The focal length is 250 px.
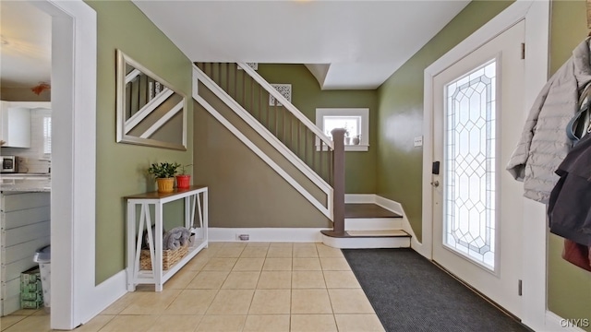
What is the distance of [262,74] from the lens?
4457 millimetres

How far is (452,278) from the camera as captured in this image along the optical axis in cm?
225

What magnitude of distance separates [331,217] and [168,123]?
2.28m

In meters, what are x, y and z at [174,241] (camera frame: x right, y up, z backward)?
(-1.13, -0.71, -2.31)

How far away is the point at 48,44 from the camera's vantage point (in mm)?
2771

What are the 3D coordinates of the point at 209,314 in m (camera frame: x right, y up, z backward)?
(-0.59, -1.03, -1.70)

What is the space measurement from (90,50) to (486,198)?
10.1 ft

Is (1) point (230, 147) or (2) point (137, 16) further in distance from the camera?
(1) point (230, 147)

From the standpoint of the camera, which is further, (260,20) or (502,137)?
(260,20)

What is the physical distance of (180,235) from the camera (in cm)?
240

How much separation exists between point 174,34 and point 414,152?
303 cm

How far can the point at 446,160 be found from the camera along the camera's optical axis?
2.41 m

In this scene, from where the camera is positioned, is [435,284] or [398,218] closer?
[435,284]

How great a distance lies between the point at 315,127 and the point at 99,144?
2.28 m

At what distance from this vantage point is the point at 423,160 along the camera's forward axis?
108 inches

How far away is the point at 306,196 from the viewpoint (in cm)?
329

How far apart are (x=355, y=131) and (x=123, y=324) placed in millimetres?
4074

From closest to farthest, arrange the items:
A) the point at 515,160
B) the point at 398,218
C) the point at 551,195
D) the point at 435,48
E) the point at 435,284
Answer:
the point at 551,195, the point at 515,160, the point at 435,284, the point at 435,48, the point at 398,218

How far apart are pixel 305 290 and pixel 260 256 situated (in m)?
0.87

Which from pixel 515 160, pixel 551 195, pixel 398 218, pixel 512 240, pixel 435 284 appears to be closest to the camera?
pixel 551 195

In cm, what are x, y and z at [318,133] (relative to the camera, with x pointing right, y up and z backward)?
(30, 43, -324)

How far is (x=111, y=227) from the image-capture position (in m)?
1.86

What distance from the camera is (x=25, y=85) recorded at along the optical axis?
161 inches
